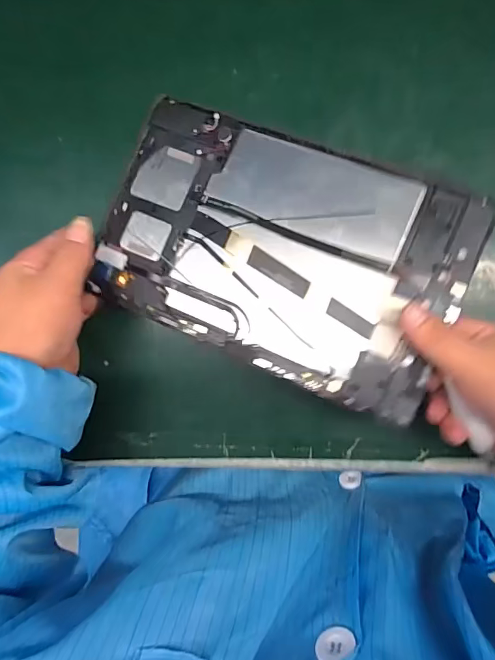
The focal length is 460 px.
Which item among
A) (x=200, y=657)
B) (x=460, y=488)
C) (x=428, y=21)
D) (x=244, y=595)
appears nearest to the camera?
(x=200, y=657)

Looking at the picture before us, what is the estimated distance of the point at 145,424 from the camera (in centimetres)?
34.9

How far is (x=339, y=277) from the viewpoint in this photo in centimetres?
29.3

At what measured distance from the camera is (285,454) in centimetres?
34.0

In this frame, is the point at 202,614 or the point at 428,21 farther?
the point at 428,21

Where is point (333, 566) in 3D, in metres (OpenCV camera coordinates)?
(0.050, 0.138, 0.264)

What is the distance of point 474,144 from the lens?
0.319 metres

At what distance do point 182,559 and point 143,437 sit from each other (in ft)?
0.402

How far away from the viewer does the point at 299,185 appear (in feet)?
0.994

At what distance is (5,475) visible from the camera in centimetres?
25.0

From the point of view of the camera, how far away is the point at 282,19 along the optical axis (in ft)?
1.108

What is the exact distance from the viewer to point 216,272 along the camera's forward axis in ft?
1.016

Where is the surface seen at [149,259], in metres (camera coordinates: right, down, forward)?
(-0.069, -0.049, 0.320)

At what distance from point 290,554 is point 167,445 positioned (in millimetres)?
128

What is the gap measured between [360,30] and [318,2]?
3.7 centimetres

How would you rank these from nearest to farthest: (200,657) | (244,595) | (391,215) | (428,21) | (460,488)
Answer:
(200,657) → (244,595) → (391,215) → (428,21) → (460,488)

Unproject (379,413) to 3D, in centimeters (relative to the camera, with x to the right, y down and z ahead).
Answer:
(8.0, 5.1, 27.6)

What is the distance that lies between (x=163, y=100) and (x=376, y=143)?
0.513ft

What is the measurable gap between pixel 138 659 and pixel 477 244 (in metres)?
0.278

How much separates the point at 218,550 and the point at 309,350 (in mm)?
128

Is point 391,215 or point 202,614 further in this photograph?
point 391,215

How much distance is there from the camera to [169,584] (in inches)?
8.76

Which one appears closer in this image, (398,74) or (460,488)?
(398,74)
